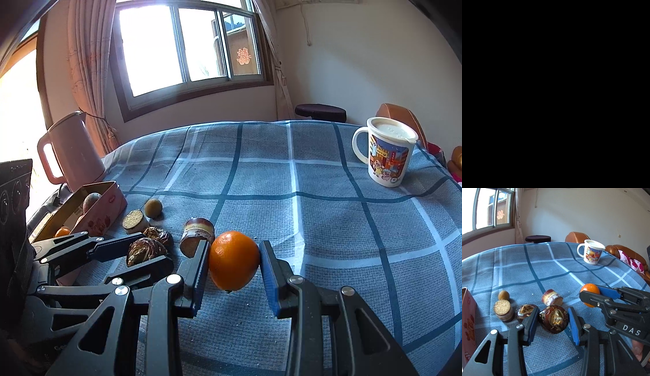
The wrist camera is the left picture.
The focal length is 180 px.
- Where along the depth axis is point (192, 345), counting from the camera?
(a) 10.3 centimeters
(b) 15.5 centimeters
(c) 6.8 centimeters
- (a)
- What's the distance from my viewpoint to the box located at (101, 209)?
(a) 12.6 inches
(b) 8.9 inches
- (b)
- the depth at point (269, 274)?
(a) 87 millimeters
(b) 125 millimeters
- (a)
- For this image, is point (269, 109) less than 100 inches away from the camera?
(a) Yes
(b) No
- (a)
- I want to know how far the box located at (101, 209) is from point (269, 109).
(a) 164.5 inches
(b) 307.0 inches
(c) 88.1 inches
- (c)
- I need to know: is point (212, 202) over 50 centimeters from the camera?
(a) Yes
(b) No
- (b)
